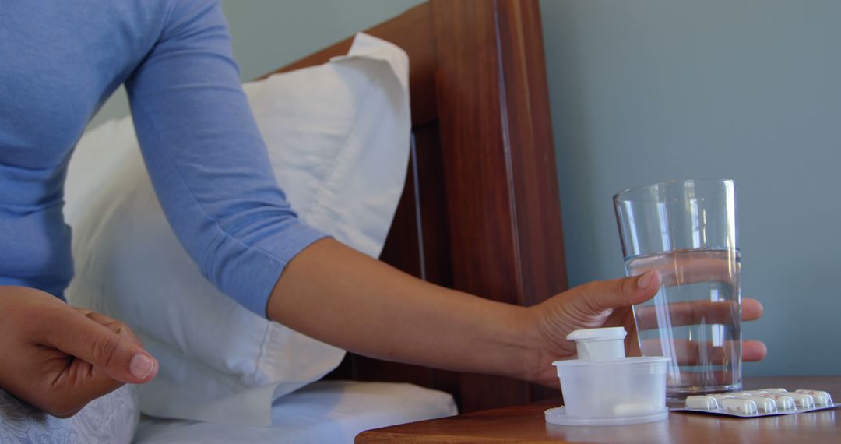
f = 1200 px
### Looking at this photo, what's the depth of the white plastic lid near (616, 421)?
816 millimetres

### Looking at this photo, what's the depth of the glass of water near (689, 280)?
910 millimetres

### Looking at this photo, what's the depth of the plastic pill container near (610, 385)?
826 millimetres

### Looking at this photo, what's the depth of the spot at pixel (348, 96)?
1339 millimetres

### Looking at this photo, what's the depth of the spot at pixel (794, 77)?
1127 millimetres

